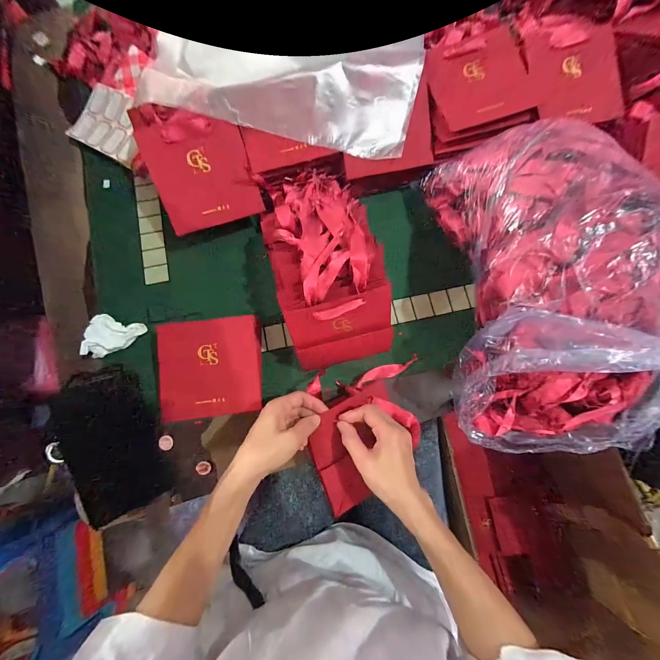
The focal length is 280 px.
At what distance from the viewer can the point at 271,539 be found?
0.442 metres

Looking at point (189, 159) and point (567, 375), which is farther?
point (189, 159)

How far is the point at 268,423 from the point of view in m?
0.326

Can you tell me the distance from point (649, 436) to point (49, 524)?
115.3 cm

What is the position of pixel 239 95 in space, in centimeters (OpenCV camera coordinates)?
(-12.3, -32.0, 37.9)

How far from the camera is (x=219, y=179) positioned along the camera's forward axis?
41.8cm

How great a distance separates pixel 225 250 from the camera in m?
0.469

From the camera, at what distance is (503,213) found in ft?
1.141

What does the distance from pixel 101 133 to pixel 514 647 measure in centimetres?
91.3

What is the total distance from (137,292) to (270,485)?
1.278ft

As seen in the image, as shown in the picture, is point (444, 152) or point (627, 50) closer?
point (444, 152)

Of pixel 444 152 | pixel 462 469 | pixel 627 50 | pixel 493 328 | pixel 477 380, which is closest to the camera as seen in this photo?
pixel 493 328

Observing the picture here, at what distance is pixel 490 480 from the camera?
0.782 meters

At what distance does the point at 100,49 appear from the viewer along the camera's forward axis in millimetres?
524

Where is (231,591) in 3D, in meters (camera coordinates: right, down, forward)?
(-0.154, 0.410, 0.435)

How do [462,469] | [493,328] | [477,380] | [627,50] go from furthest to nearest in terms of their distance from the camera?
[462,469] → [627,50] → [477,380] → [493,328]

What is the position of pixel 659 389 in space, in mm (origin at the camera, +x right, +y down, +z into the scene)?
(384, 69, 324)

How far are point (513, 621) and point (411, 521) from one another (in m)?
0.144

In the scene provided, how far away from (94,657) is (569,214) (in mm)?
629

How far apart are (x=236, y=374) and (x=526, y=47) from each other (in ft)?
2.190

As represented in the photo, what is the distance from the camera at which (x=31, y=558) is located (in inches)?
24.29

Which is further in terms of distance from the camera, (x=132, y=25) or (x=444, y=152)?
(x=132, y=25)

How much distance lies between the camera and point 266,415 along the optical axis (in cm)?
33.3
